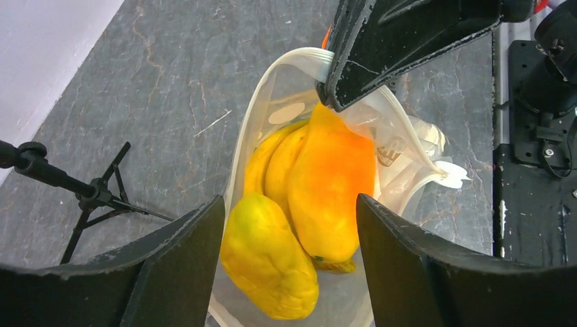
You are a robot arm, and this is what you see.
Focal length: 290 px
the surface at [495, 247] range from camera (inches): 12.9
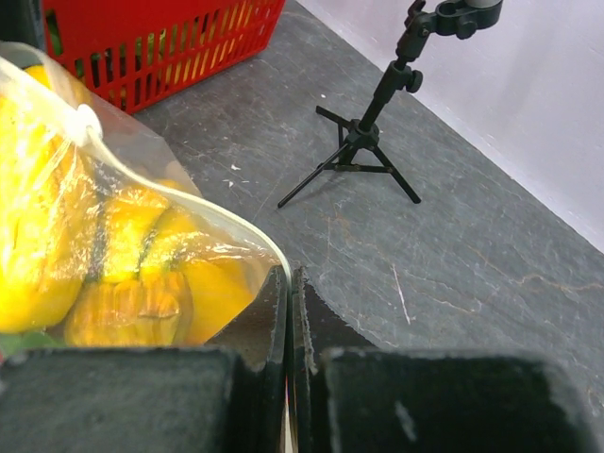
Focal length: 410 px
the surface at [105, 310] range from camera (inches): 6.4
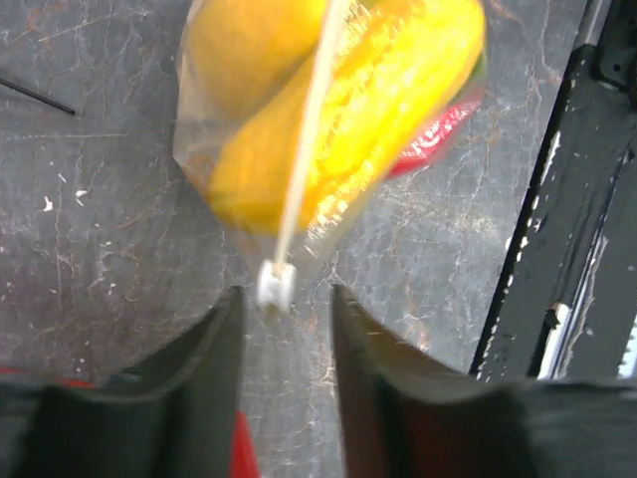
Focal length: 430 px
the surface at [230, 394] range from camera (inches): 4.3
